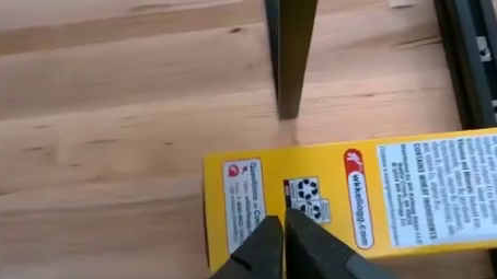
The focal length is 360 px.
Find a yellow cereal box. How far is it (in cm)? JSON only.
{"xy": [386, 188], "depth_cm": 13.9}
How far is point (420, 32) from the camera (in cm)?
20.5
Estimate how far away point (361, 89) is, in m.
0.20
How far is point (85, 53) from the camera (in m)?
0.22
